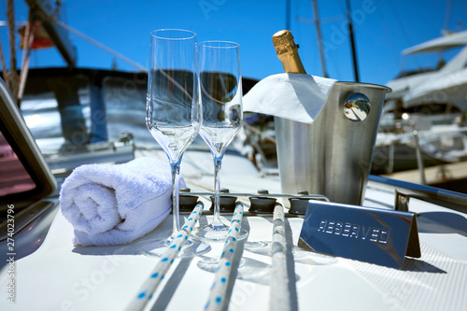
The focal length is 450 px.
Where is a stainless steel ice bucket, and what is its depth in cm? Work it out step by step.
Position in the image: (332, 145)
Edges: (295, 192), (375, 85)
Span in the image = sqrt((375 - 295)**2 + (192 - 85)**2) = 134 px
Real span ~ 21.4 cm
Depth = focal length * real span / span in the image = 450 * 21.4 / 134 = 71.9 cm
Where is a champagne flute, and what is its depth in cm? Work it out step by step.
Position in the image: (173, 113)
Edges: (171, 29), (178, 255)
Span in the image = sqrt((178 - 171)**2 + (255 - 29)**2) = 226 px
Real span ~ 26.9 cm
Depth = focal length * real span / span in the image = 450 * 26.9 / 226 = 53.6 cm
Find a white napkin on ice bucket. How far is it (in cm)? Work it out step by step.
Position in the image: (290, 96)
Edges: (243, 100), (329, 93)
Span in the image = sqrt((329 - 243)**2 + (100 - 93)**2) = 86 px
Real span ~ 13.2 cm
Depth = focal length * real span / span in the image = 450 * 13.2 / 86 = 69.1 cm
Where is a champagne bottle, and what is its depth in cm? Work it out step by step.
Position in the image: (288, 52)
Edges: (278, 31), (297, 73)
Span in the image = sqrt((297 - 278)**2 + (73 - 31)**2) = 46 px
Real span ~ 7.1 cm
Depth = focal length * real span / span in the image = 450 * 7.1 / 46 = 69.5 cm
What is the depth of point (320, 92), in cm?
66.9
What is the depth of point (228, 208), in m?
0.698
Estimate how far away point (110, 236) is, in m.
0.552
